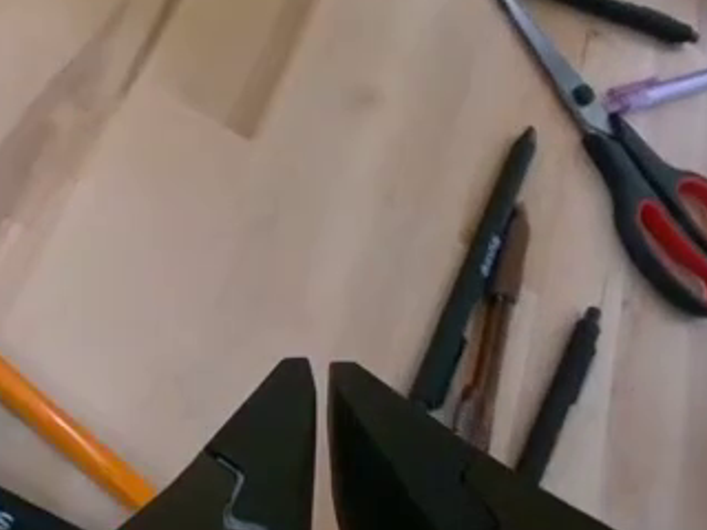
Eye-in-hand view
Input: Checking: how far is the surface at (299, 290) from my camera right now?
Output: approx. 0.232 meters
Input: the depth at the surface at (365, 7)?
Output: approx. 0.283 meters
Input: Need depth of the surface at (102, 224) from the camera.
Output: approx. 0.200 meters
